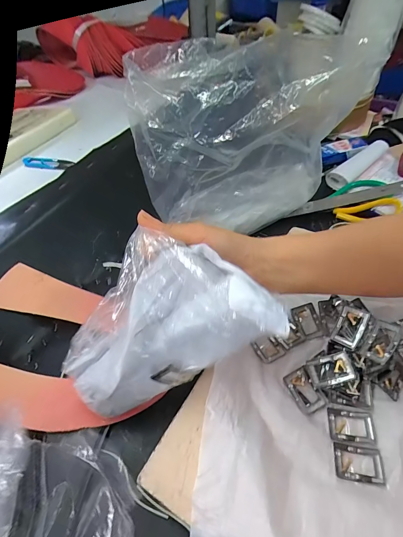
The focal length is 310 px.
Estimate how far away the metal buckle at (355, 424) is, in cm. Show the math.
Edges: (328, 423), (375, 429)
Actual size parallel to the image plane ≈ 4.5 cm
Size in pixels = √((375 − 328)² + (429 − 423)²) = 47 px
Distance from the camera = focal length × actual size ÷ size in pixels = 310 × 4.5 ÷ 47 = 29.7 cm
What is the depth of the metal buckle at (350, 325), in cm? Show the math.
Edges: (363, 309), (346, 348)
Actual size parallel to the image plane ≈ 4.6 cm
Size in pixels = √((363 − 346)² + (348 − 309)²) = 43 px
Distance from the camera = focal length × actual size ÷ size in pixels = 310 × 4.6 ÷ 43 = 33.2 cm
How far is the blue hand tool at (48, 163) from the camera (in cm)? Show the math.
Edges: (22, 161), (74, 165)
Actual size parallel to the image plane ≈ 9.6 cm
Size in pixels = √((74 − 22)² + (165 − 161)²) = 52 px
Distance from the camera = focal length × actual size ÷ size in pixels = 310 × 9.6 ÷ 52 = 57.2 cm
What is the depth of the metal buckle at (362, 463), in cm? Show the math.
Edges: (334, 460), (383, 468)
Actual size parallel to the image plane ≈ 4.6 cm
Size in pixels = √((383 − 334)² + (468 − 460)²) = 50 px
Distance from the camera = focal length × actual size ÷ size in pixels = 310 × 4.6 ÷ 50 = 28.5 cm
